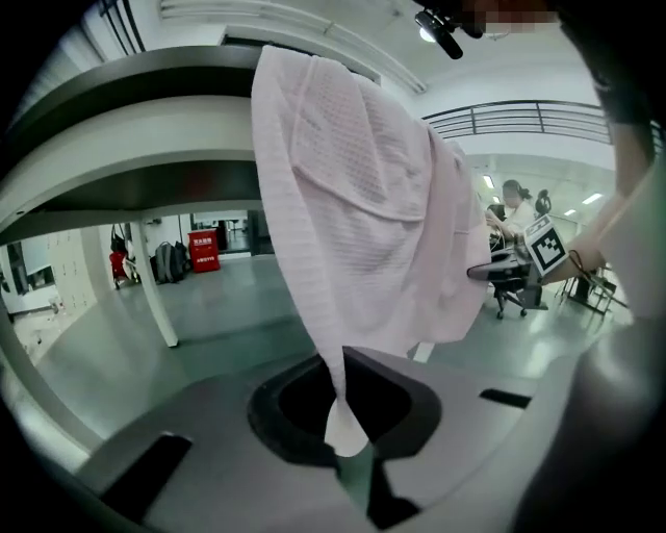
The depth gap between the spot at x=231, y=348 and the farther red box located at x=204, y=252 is 3.5 ft.
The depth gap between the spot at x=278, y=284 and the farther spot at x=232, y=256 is 3.2 ft.
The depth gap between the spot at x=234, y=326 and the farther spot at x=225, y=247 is 5.3 ft.
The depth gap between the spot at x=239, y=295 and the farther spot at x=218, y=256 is 2.2 ft.
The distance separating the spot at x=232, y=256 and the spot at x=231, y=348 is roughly 7.3 ft.
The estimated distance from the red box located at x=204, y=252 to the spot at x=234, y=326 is 5.0 ft.
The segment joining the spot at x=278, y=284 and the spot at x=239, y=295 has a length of 1.1 ft.
